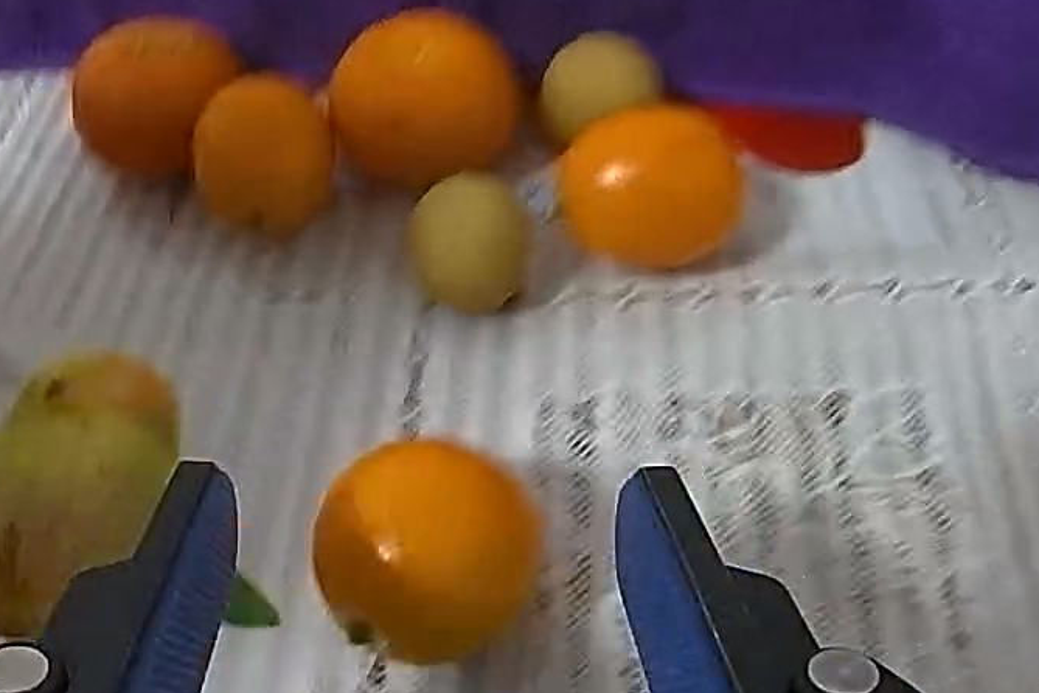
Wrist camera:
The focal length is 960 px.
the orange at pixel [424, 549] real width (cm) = 3.0
